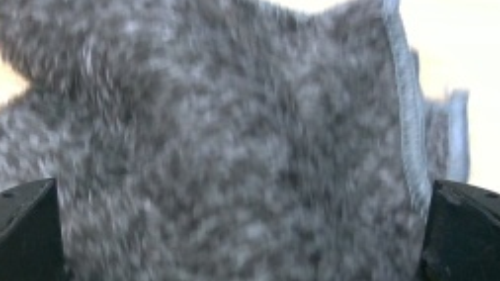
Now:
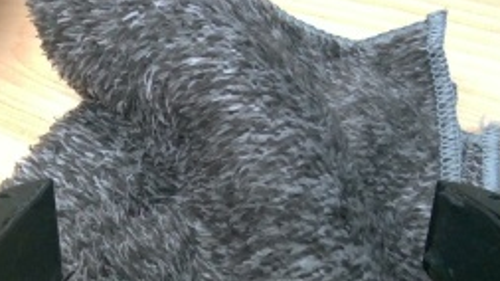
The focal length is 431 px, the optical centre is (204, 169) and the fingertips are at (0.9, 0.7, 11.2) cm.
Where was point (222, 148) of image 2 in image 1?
[166, 119]
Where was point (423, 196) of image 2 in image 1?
[385, 164]
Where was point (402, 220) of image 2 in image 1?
[364, 189]
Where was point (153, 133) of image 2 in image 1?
[100, 113]
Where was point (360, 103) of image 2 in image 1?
[317, 74]
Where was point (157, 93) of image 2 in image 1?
[97, 68]
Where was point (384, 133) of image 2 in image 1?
[342, 101]
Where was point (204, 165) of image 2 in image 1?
[151, 140]
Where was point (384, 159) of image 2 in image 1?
[342, 125]
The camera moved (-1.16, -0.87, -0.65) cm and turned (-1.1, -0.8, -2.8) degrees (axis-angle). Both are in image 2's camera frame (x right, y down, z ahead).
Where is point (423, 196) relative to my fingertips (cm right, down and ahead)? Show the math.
Match in image 1: (385, 164)
Lens distortion: small
With the camera's turn undone = (385, 164) rotated by (1.1, 0.8, 2.8) degrees = (392, 165)
Disparity in x = 392 - 423 = -31 px
Pixels from centre = 392 - 204 = 188 px
Depth = (focal length * move right - pixels from centre * move ahead) / disparity = (431 * (-1.16) - 188 * (-0.65)) / (-31) = (-499.96 - (-122.2)) / (-31) = -377.76 / (-31) = 12.2 cm
Right of the camera = (x - centre x) * depth / focal length = (423 - 204) * 12.2 / 431 = 6.2 cm
Down from the camera = (y - centre y) * depth / focal length = (196 - 169) * 12.2 / 431 = 0.8 cm
Offset = (right, down, depth) - fingertips = (6.2, 0.8, 12.2) - (0.9, 0.7, 11.2) = (5.3, 0.1, 1.0) cm
Between the fingers? no
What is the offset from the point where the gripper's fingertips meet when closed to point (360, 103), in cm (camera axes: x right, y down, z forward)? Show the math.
Match in image 1: (317, 74)
Lens distortion: small
With the camera's turn undone = (317, 74) rotated by (1.1, 0.8, 2.8) degrees = (329, 71)
Disparity in y = 71 - 103 = -32 px
Pixels from centre = 71 - 169 = -98 px
Depth = (focal length * move down - pixels from centre * move ahead) / disparity = (431 * (-0.87) - (-98) * (-0.65)) / (-32) = (-374.97 - 63.7) / (-32) = -438.67 / (-32) = 13.7 cm
Right of the camera = (x - centre x) * depth / focal length = (360 - 204) * 13.7 / 431 = 5.0 cm
Down from the camera = (y - centre y) * depth / focal length = (103 - 169) * 13.7 / 431 = -2.1 cm
Offset = (right, down, depth) - fingertips = (5.0, -2.1, 13.7) - (0.9, 0.7, 11.2) = (4.1, -2.8, 2.5) cm
Between the fingers? no
